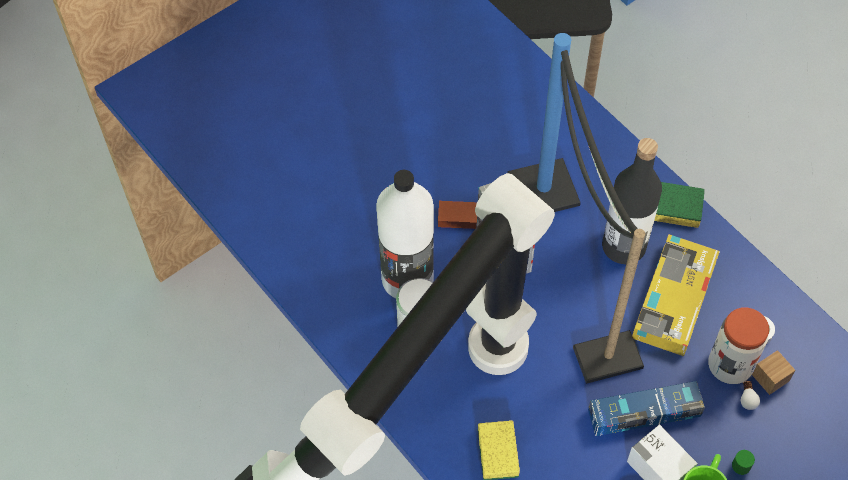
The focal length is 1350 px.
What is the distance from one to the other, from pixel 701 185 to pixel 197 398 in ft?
4.243

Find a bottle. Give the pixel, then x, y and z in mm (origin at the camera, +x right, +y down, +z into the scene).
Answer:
(636, 201), at (335, -61, 2135)

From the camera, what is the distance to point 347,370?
7.235 feet

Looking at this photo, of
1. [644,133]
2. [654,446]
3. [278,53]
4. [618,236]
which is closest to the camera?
[654,446]

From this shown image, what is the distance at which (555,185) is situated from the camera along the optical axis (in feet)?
7.756

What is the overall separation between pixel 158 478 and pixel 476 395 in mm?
1006

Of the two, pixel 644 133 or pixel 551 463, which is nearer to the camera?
pixel 551 463

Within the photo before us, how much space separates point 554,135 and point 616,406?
449 mm

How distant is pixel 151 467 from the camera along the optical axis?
291.3 centimetres

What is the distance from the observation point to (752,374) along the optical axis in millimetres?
2193

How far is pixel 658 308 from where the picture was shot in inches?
87.22

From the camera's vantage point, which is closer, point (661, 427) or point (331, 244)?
point (661, 427)

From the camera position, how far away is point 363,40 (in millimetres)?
2548

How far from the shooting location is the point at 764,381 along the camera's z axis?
216.8 centimetres

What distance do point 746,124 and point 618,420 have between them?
1448 millimetres

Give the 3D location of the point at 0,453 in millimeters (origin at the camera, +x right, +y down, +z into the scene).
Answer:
(-917, 462, 2932)

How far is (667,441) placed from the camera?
2072 mm

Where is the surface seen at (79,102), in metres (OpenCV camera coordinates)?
(-0.866, -0.345, 3.402)
